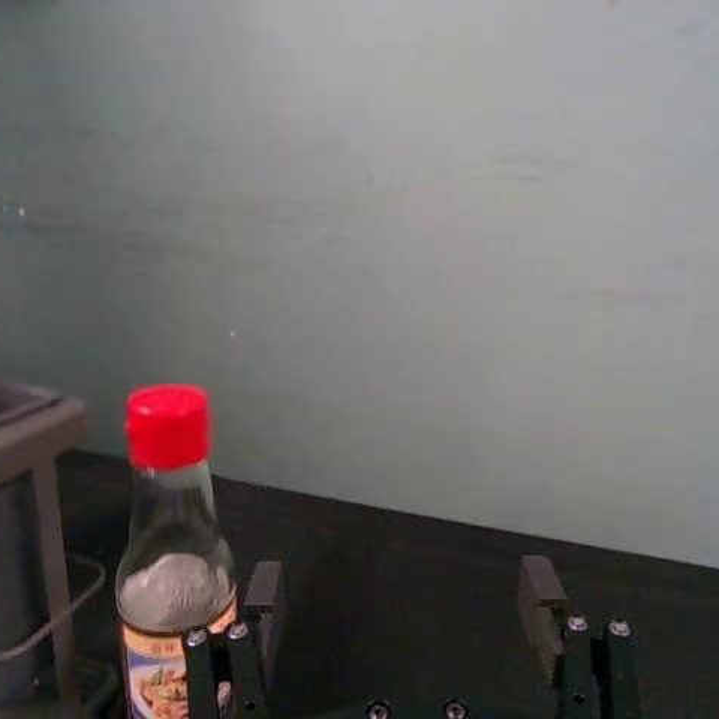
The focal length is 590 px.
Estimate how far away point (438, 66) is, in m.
0.651
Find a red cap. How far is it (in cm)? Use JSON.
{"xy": [168, 415], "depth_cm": 20.4}
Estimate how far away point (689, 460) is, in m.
0.708
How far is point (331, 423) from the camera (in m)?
0.812
